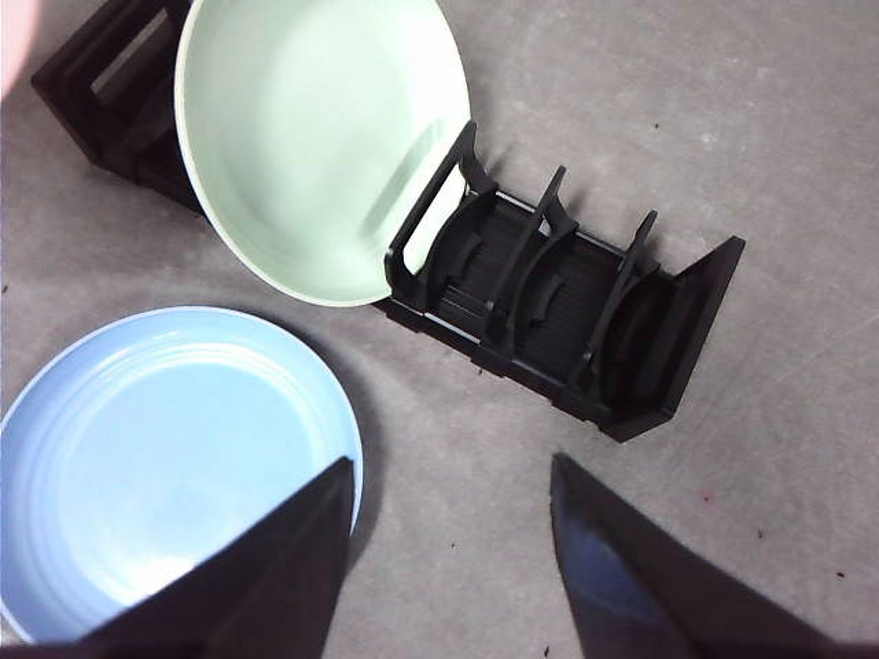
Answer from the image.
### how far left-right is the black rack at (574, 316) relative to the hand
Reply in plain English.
Taken left-right from the claw, the black rack at (574, 316) is located 8.1 cm to the right.

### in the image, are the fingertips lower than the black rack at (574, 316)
Yes.

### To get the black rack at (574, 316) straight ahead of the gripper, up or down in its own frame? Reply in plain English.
For pointing at the black rack at (574, 316), the required vertical shift in the gripper frame is down.

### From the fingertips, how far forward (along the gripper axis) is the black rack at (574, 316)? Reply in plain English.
Measured along the approach axis, the fingertips are short of the black rack at (574, 316) by 27.6 cm.

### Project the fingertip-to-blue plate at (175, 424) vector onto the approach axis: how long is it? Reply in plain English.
The forward offset of the blue plate at (175, 424) from the gripper's fingertips along the approach axis is 21.3 cm.

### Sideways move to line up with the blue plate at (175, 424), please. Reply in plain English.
The side-to-side move that centers the gripper on the blue plate at (175, 424) is 16.1 cm to the left.

